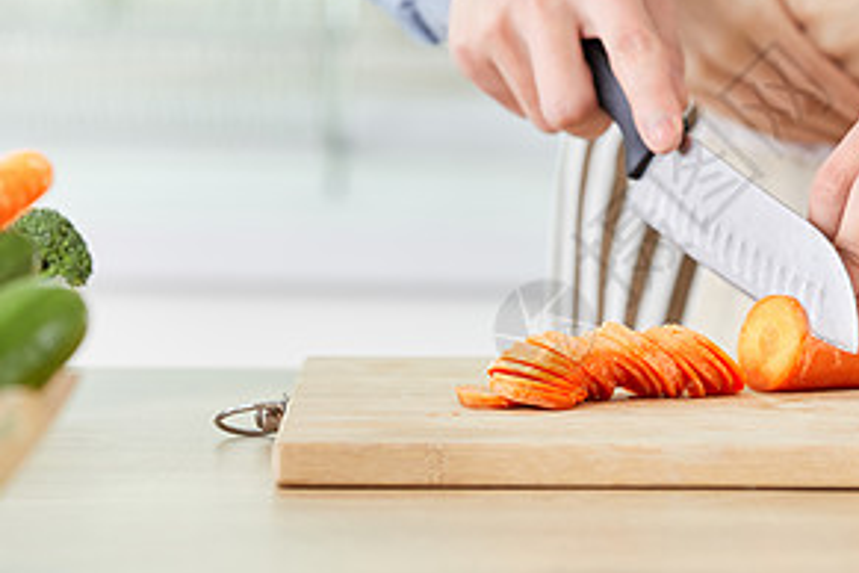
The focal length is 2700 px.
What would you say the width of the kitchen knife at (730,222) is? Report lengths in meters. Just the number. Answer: 0.05
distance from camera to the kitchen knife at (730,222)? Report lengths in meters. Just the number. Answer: 1.38
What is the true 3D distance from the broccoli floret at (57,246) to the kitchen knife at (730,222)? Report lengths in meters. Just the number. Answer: 0.34
